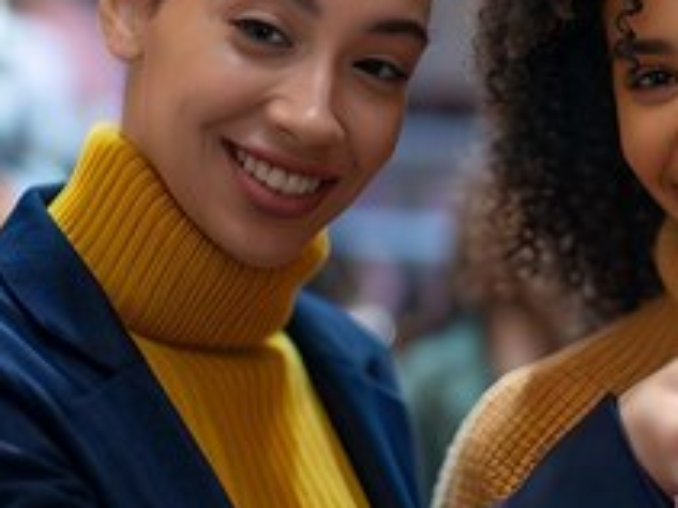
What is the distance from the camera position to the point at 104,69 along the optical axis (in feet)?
18.7

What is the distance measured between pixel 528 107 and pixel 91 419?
43cm

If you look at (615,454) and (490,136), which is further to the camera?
(490,136)

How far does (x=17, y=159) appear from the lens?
416 cm

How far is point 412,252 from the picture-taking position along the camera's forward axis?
6737 millimetres

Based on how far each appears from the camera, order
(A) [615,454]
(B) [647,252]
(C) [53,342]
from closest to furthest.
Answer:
(A) [615,454]
(C) [53,342]
(B) [647,252]

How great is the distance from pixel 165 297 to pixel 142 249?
0.12 ft

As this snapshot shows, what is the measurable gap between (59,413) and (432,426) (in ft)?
7.17

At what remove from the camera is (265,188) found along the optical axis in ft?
4.07

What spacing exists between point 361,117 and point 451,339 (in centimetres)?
226

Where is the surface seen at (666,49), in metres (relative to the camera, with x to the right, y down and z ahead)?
(0.21, -0.13, 1.15)

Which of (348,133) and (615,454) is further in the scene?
(348,133)

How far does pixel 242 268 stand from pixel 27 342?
6.9 inches

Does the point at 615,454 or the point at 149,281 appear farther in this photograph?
the point at 149,281

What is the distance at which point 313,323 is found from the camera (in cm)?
144

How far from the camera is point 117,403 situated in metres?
1.14

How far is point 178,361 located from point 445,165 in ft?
18.7

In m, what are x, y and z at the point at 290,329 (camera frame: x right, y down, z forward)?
(-0.04, 0.06, 1.44)

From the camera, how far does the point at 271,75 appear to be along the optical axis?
1204mm

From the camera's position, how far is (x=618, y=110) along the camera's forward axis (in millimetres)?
1219

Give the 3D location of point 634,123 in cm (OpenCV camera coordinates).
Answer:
(19, -9, 117)

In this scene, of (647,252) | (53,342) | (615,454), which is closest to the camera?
(615,454)

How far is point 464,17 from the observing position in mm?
1430
